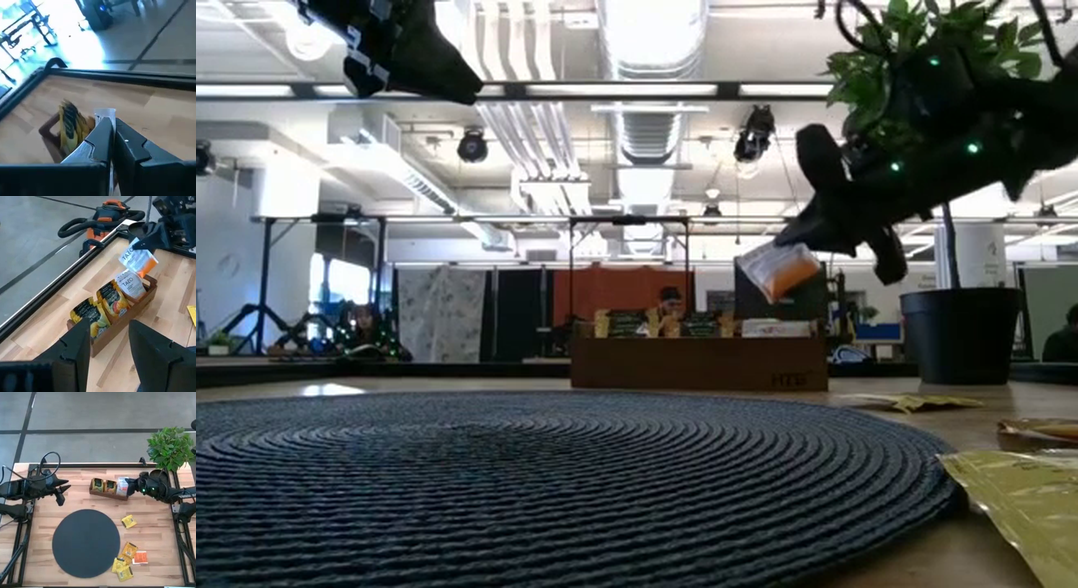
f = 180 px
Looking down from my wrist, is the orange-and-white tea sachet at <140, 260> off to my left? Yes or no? no
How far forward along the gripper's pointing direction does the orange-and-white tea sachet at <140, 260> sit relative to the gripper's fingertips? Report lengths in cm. 31.3
